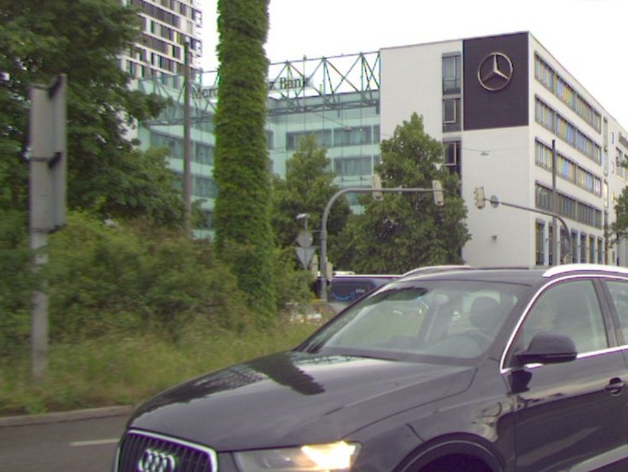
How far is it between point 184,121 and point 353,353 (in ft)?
107

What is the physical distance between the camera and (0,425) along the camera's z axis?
10315 mm

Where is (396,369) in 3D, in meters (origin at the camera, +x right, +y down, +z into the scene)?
(0.40, 0.62, 4.02)

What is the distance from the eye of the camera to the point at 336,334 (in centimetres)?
519

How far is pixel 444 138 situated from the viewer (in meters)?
69.3

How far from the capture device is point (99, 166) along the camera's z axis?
31991 mm

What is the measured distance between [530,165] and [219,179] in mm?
51269

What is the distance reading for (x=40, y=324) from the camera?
1491 centimetres

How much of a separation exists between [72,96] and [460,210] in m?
35.9

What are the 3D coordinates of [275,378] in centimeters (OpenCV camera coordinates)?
(-17, 66, 417)

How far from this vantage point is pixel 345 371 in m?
4.17

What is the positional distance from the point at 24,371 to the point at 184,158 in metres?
23.6

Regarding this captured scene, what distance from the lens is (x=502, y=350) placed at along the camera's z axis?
162 inches

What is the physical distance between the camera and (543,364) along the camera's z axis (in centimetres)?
388

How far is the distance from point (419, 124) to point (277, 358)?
59567 millimetres

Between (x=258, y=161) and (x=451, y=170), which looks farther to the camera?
(x=451, y=170)

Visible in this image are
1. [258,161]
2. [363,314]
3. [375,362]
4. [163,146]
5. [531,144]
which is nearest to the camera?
[375,362]

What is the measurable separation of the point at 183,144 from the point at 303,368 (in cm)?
3274

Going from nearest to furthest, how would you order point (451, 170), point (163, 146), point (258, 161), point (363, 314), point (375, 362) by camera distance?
point (375, 362) → point (363, 314) → point (258, 161) → point (451, 170) → point (163, 146)

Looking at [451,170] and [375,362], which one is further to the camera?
[451,170]

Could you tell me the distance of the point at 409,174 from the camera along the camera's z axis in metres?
60.6

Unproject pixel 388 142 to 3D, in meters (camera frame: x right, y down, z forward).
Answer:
(5.62, -6.57, 61.60)

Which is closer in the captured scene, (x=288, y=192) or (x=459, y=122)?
(x=288, y=192)
